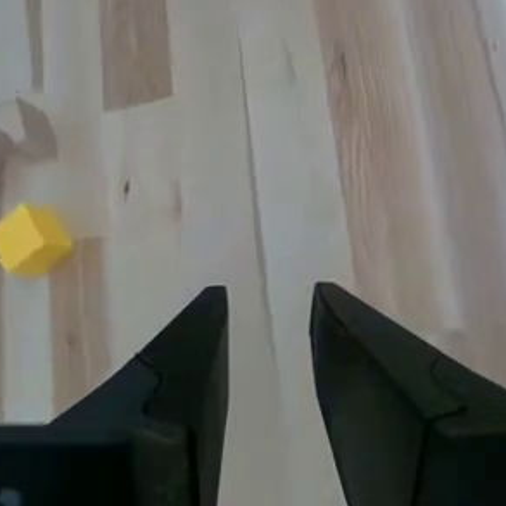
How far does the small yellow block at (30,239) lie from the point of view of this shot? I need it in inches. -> 12.2in
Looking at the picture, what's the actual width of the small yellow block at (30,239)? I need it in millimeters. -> 39mm
